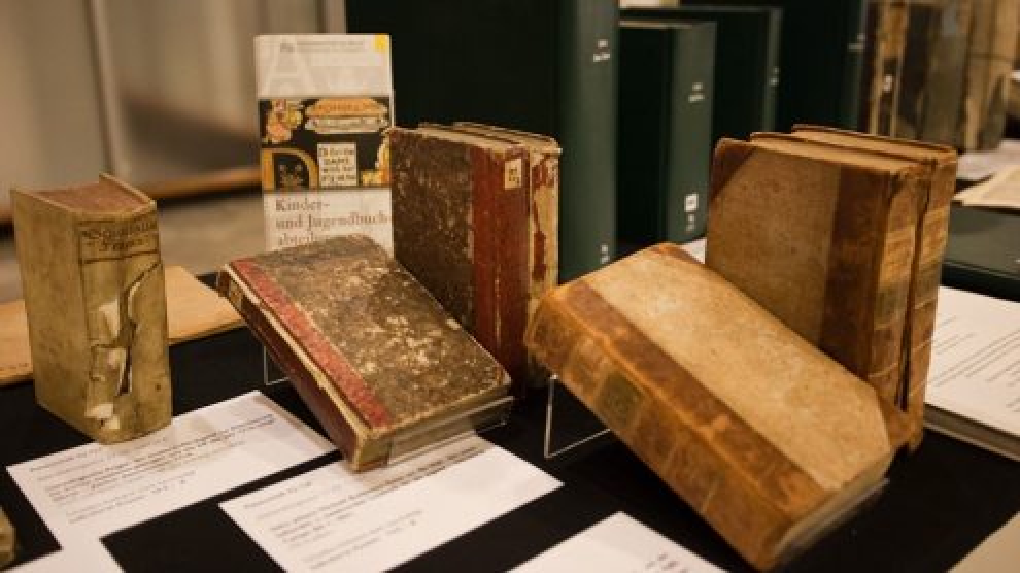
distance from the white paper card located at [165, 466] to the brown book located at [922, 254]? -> 0.406 metres
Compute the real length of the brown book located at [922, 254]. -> 0.158 metres
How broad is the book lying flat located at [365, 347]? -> 0.092 metres
